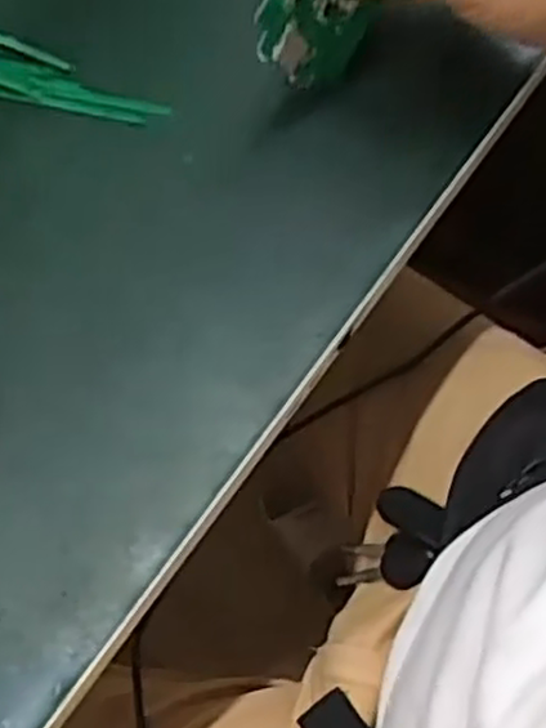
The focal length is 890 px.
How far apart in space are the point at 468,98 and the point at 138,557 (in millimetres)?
259

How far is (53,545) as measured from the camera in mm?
361

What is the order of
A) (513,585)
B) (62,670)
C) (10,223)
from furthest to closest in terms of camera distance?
1. (10,223)
2. (513,585)
3. (62,670)

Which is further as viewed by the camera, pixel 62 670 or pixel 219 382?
pixel 219 382

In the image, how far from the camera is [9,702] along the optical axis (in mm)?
334

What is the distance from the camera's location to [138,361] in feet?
1.327

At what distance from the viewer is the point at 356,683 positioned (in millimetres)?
473

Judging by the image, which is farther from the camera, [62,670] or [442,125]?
[442,125]

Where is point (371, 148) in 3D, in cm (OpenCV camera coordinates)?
(4.4, -9.3, 43.7)

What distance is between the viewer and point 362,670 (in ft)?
1.565

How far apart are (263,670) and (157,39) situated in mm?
756

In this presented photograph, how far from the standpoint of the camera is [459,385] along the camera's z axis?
596 millimetres

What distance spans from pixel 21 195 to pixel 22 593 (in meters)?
0.186

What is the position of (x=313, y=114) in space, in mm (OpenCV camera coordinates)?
(18, -109, 439)

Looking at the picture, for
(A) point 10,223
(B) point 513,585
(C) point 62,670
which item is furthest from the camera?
(A) point 10,223

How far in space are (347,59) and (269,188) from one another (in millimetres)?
64

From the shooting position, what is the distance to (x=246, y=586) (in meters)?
1.029

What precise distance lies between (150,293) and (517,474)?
0.255m

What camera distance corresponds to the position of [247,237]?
0.424m

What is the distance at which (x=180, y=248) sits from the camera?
1.406 ft

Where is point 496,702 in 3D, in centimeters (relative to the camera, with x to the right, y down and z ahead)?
(9.1, 13.7, 34.3)

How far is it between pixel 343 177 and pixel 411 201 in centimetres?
3.3
